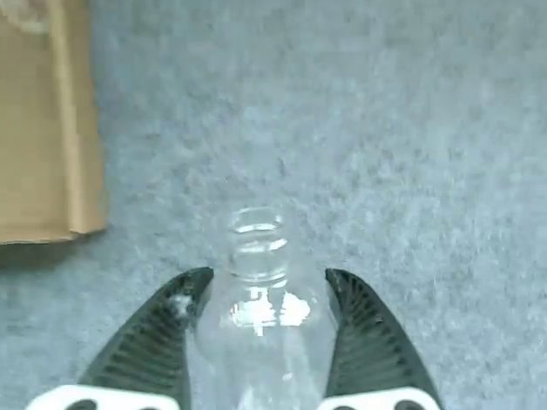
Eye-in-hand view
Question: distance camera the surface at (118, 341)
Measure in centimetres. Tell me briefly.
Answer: Approximately 8.8cm.

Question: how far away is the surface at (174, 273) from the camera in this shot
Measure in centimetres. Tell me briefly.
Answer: Around 23.6cm.

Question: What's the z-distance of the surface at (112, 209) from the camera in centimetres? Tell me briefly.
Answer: It's about 23.1cm away.

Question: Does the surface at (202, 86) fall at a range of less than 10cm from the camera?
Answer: No.

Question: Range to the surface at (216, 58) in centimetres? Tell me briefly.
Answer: Roughly 22.9cm from the viewpoint.

